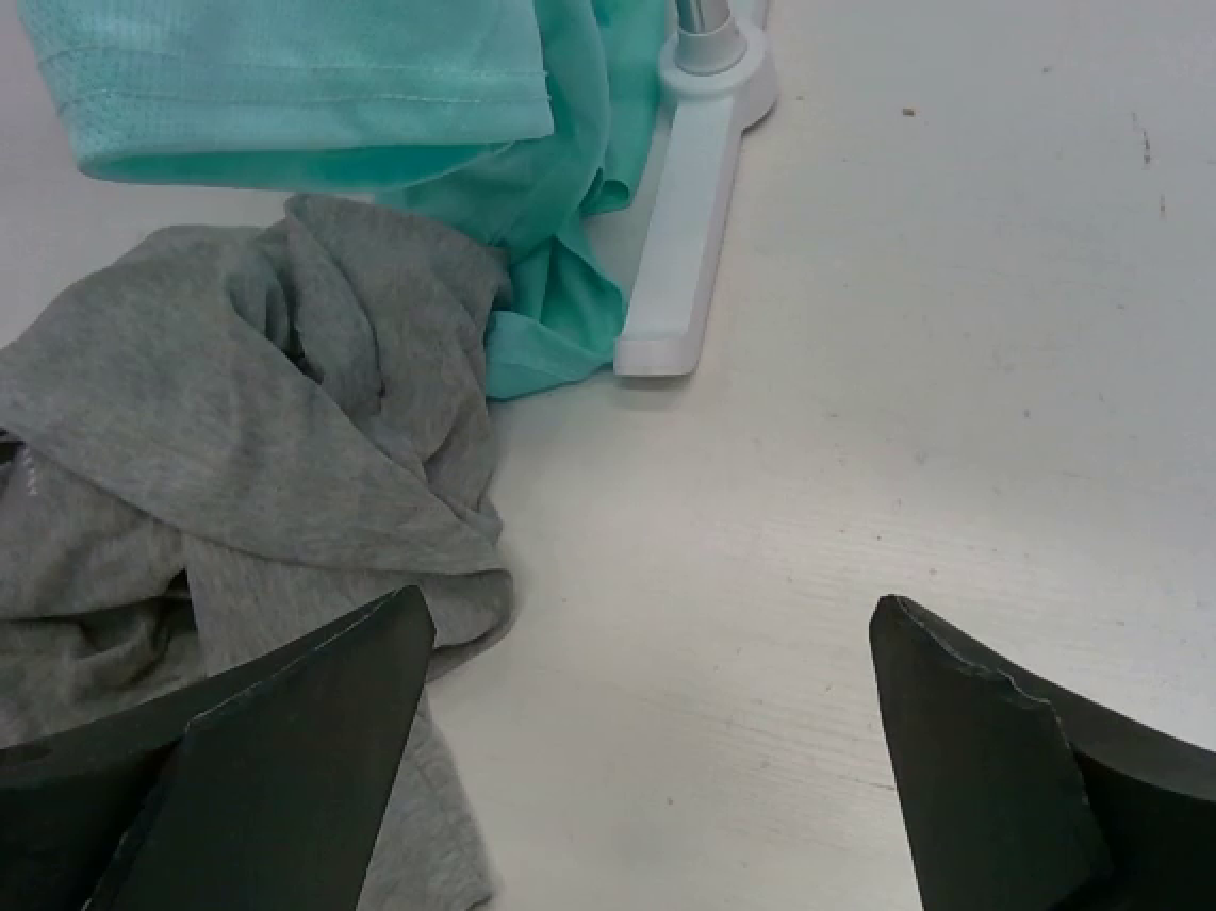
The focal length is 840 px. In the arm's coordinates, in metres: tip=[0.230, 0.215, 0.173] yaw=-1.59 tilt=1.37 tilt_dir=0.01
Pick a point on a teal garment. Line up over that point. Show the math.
Teal garment: pixel (248, 94)
Where the gripper would land: (728, 778)
Error right in the picture ≈ -0.065 m
Error up in the picture ≈ 0.081 m
Picture right, in the arm's axes = (cos(yaw), sin(yaw)) = (cos(-1.59), sin(-1.59)) = (-0.019, -1.000)
Picture up, in the arm's axes = (-sin(yaw), cos(yaw)) = (1.000, -0.019)
Move = error right × picture right + error up × picture up = -0.065 × (-0.019, -1.000) + 0.081 × (1.000, -0.019) = (0.082, 0.063) m
Goal = tip + move = (0.230, 0.215) + (0.082, 0.063) = (0.312, 0.278) m
Length of the move = √(0.082² + 0.063²) = 0.103 m
Already lined up (within 0.02 m)? 0.103 ≥ 0.02, so no
